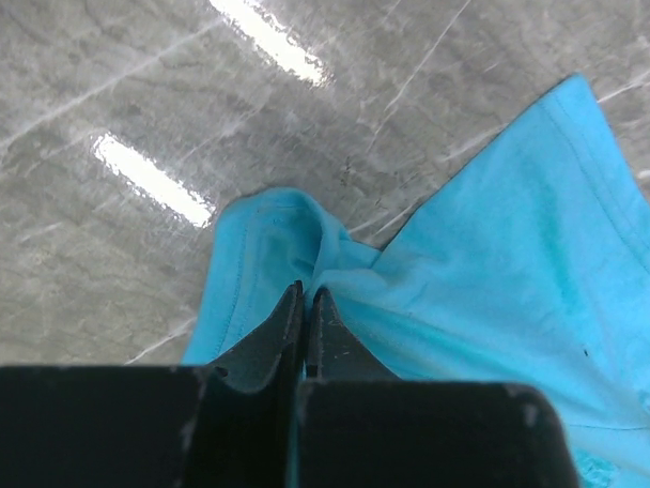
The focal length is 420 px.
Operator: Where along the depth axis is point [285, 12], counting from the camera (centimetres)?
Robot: 15.9 centimetres.
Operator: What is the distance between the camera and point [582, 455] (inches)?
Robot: 9.7 inches.
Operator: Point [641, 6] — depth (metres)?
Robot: 0.177 metres.
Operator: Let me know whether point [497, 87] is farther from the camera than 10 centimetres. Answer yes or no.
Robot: Yes.
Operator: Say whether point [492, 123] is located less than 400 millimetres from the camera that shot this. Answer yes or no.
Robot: Yes.
